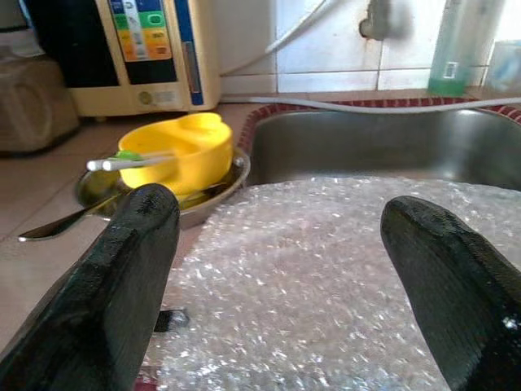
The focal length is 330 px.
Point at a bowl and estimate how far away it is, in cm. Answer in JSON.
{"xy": [198, 138], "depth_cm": 37.6}
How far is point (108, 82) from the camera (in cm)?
47.7
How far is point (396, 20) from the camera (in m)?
0.574
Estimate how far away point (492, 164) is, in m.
0.530
